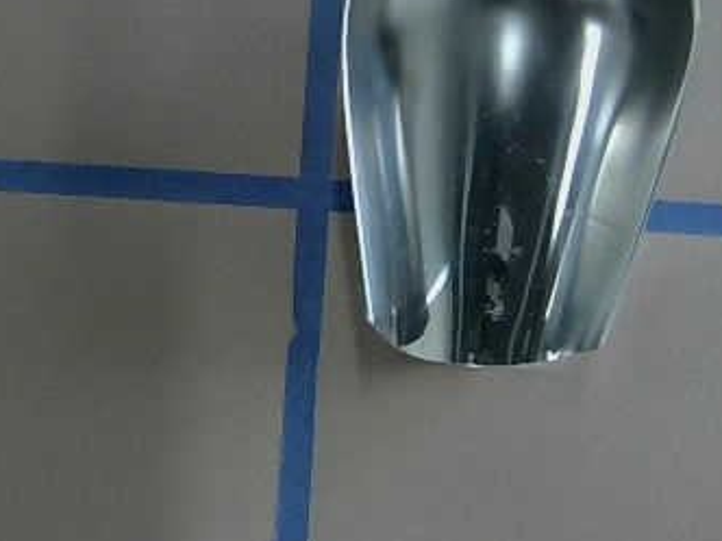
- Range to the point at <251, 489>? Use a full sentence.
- The distance from the camera to the point at <251, 489> is 0.312 metres.
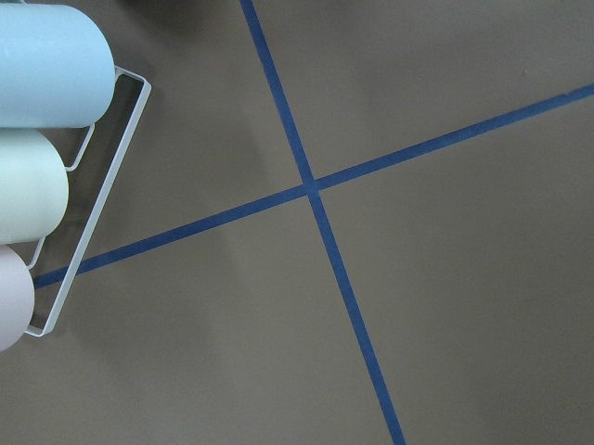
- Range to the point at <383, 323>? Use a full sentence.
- The distance from the camera to the point at <383, 323> is 0.371 metres.
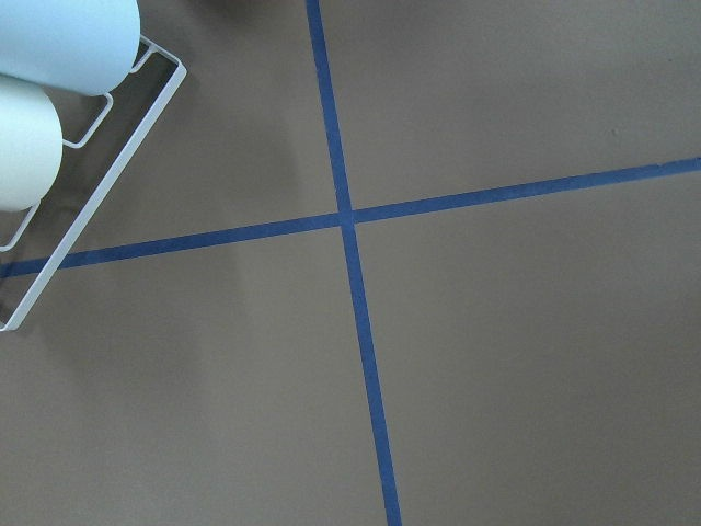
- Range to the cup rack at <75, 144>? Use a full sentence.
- The distance from the camera to the cup rack at <75, 144> is 0.371 metres.
